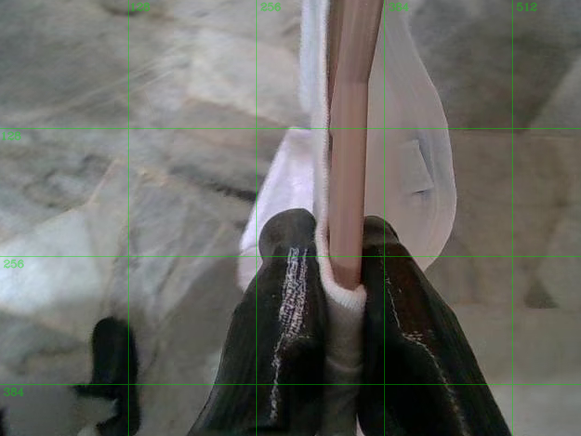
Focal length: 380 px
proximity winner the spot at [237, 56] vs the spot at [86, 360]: the spot at [86, 360]
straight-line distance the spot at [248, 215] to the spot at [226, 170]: 9.3 centimeters
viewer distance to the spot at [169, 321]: 63.9 centimeters
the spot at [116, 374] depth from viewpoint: 58.4 centimeters
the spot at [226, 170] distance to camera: 68.5 centimeters
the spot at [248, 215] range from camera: 66.9 centimeters
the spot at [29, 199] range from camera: 68.0 centimeters
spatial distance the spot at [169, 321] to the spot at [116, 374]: 10.8 centimeters
